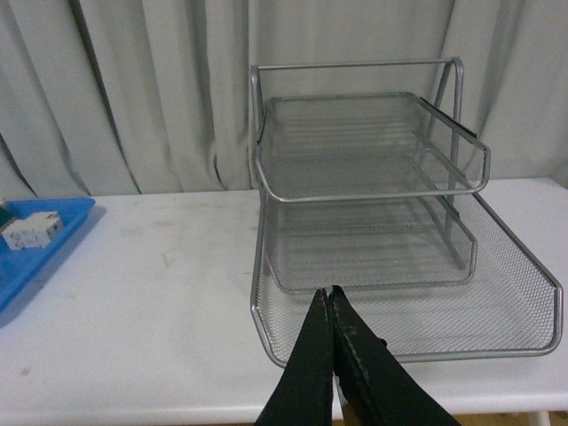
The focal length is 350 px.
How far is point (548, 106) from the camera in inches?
25.58

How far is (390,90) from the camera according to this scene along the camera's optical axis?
0.644 m

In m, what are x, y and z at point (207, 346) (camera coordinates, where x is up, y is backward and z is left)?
(-0.153, -0.418, 0.091)

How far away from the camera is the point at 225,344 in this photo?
0.419 meters

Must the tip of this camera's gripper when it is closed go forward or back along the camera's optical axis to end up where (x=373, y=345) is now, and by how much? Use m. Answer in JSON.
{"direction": "back", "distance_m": 0.026}

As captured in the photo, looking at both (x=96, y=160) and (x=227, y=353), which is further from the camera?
(x=96, y=160)

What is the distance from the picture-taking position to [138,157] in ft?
2.262

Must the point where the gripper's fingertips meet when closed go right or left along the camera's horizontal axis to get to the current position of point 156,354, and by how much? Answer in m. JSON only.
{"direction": "left", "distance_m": 0.157}

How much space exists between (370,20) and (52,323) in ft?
2.138

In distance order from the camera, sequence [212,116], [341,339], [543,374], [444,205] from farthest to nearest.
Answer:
[212,116]
[444,205]
[543,374]
[341,339]

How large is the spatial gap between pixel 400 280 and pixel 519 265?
17.7 cm

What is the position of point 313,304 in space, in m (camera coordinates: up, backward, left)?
(-0.022, -0.089, -0.007)

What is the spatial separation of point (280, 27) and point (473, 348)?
0.536m

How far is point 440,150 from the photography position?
526mm

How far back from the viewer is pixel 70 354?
415mm

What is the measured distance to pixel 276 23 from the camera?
57.3 cm

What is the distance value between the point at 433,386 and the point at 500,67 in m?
0.558

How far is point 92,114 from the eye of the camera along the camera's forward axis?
0.634 metres

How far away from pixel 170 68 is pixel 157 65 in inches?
0.88

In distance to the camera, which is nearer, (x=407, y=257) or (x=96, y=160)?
(x=407, y=257)

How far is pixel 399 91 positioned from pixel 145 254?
20.86 inches

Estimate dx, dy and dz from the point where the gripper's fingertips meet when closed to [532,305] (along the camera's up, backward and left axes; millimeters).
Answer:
(-55, -206, -210)

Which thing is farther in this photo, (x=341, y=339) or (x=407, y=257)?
(x=407, y=257)

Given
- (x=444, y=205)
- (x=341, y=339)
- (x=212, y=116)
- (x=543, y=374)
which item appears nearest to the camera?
(x=341, y=339)

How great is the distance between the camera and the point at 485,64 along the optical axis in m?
0.599

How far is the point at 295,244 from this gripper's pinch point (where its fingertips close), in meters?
0.480

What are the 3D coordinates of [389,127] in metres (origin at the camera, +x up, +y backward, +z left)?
(0.173, -0.679, -0.202)
